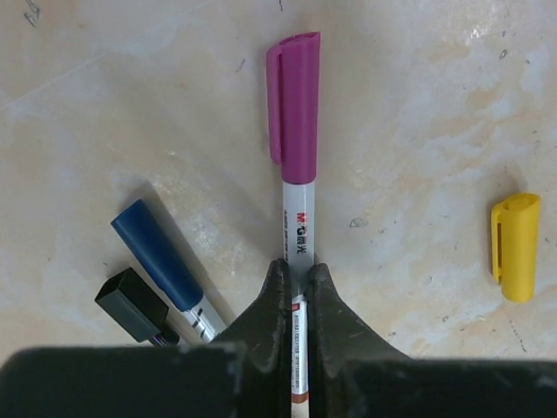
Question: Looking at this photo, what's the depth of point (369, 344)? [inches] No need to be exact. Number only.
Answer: 3

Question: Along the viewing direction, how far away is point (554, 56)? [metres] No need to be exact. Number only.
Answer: 0.12

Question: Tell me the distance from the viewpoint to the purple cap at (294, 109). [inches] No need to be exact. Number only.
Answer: 4

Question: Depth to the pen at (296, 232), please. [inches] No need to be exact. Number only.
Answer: 5

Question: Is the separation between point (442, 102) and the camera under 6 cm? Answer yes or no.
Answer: no

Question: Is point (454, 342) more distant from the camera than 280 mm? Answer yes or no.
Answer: no

